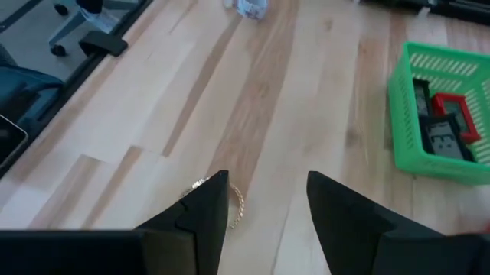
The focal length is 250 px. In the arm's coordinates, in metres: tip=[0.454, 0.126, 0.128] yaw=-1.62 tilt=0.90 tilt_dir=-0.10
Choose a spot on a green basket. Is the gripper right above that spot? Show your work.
Green basket: at (455, 69)
Spot straight below the gripper: (248, 236)
Offset right in the image ≈ 0.248 m
Offset up in the image ≈ 0.183 m
Image right, in the arm's axes = (cos(yaw), sin(yaw)) = (cos(-1.62), sin(-1.62)) = (-0.049, -0.999)
Image up, in the arm's axes = (-sin(yaw), cos(yaw)) = (0.999, -0.049)
Move = offset right · image right + offset up · image up = 0.248 · (-0.049, -0.999) + 0.183 · (0.999, -0.049) = (0.171, -0.257) m
Target = tip + move = (0.454, 0.126) + (0.171, -0.257) = (0.625, -0.131) m
Length of the move = √(0.171² + (-0.257)²) = 0.309 m
Lined up (within 0.02 m)? 0.309 ≥ 0.02, so no
